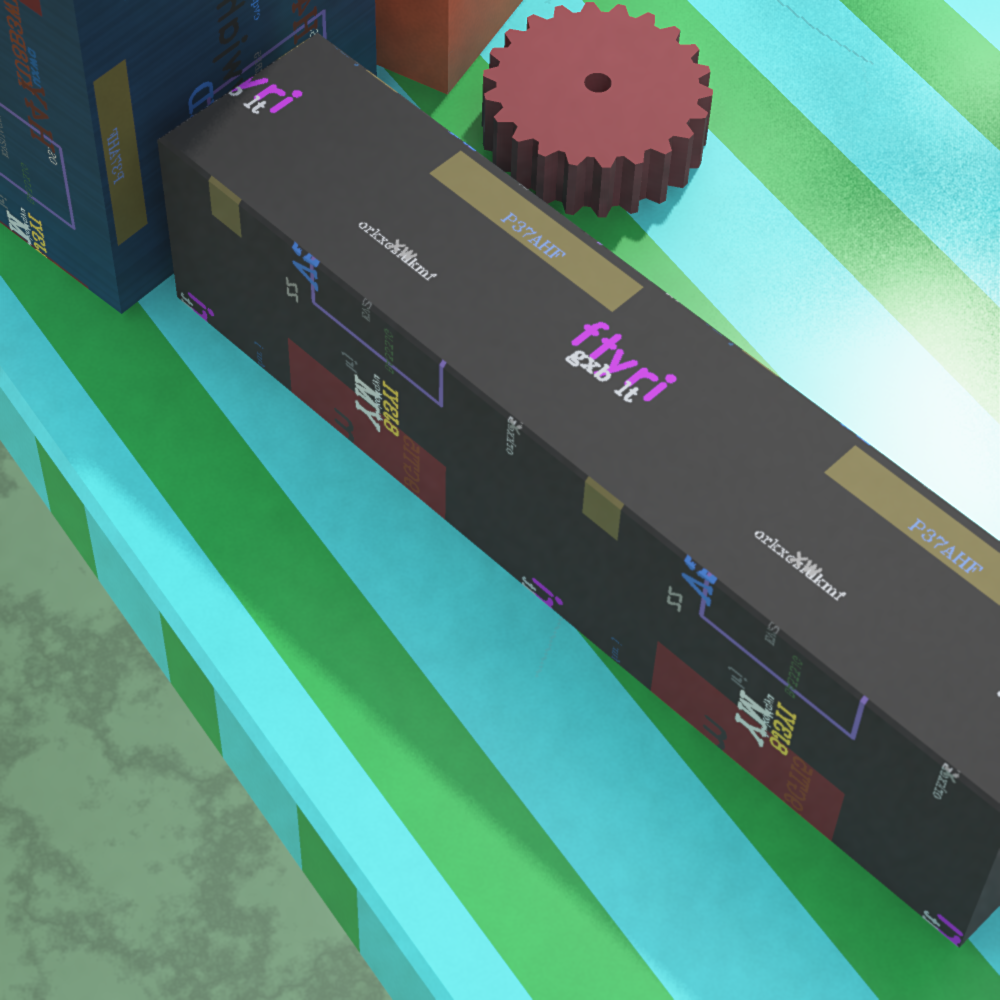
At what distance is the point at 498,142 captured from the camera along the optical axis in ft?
1.691

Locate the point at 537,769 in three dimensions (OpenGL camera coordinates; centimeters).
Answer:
(0.7, -4.8, -44.1)

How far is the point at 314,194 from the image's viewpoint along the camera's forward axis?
455 mm

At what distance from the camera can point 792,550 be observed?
0.412 meters

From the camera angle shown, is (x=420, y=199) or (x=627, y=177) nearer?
(x=420, y=199)

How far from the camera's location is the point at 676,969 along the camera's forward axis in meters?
0.419

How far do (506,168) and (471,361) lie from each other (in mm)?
100

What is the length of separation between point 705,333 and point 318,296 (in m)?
0.071

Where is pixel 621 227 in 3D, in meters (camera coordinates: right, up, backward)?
(0.025, 0.056, -0.515)

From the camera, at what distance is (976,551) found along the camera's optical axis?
1.355 ft

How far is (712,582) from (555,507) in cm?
3.7

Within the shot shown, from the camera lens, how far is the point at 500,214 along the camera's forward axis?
45.4 cm

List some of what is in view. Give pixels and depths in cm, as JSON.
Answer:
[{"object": "gear", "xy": [596, 108], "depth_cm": 51.4}]

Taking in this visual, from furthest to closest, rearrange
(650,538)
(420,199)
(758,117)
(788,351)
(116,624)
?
(116,624) → (758,117) → (788,351) → (420,199) → (650,538)

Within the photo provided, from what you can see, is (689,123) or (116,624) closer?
(689,123)

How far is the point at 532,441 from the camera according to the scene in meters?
0.426

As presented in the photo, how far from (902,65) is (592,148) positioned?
82 millimetres

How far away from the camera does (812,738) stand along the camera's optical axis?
1.364 feet
